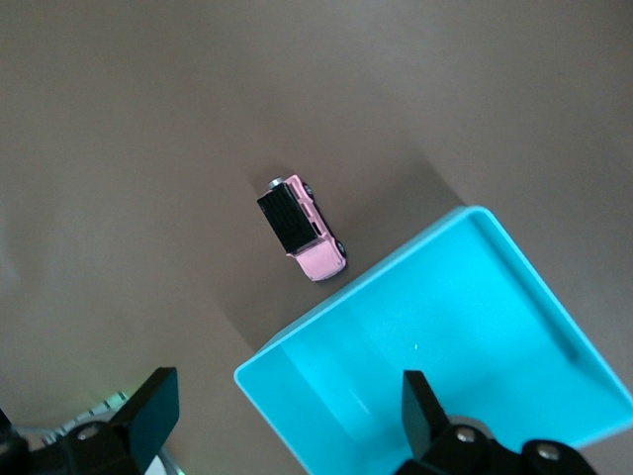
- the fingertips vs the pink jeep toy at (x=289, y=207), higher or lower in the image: lower
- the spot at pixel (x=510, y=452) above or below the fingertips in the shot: below
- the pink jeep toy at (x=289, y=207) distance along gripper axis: 27 cm
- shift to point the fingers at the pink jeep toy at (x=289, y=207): 2 cm left; 6 cm up
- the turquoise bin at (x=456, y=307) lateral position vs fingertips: 17 cm right
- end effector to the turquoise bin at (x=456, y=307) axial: 28 cm
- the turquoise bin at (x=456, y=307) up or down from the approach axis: down
